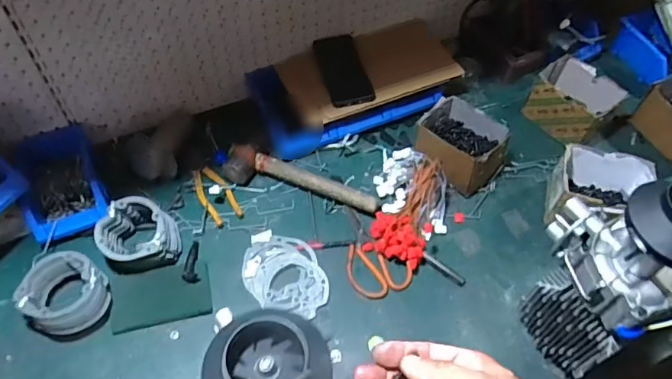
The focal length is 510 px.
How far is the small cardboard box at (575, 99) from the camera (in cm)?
99.1
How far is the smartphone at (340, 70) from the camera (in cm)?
94.9
